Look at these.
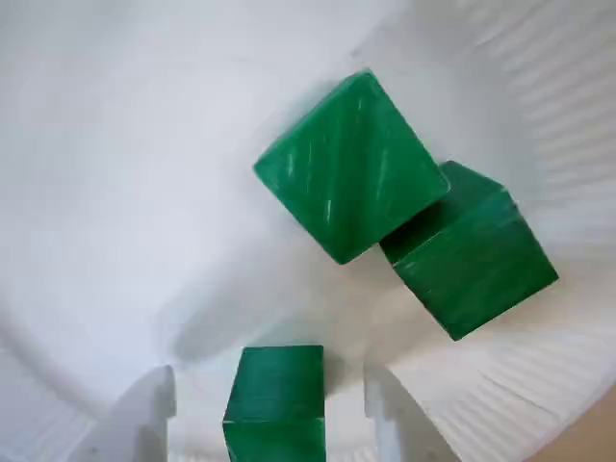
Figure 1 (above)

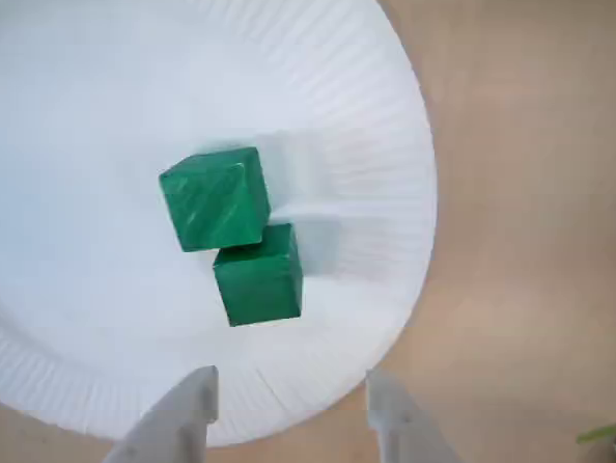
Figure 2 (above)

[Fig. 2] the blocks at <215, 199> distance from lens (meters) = 0.113
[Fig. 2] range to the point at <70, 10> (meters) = 0.113
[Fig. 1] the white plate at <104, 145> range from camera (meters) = 0.078
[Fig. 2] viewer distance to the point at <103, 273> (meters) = 0.146
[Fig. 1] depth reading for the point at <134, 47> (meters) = 0.070
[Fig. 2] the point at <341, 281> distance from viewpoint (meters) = 0.151
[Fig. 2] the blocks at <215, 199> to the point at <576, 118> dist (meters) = 0.131
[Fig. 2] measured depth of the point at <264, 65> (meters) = 0.124
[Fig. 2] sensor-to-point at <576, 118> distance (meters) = 0.139
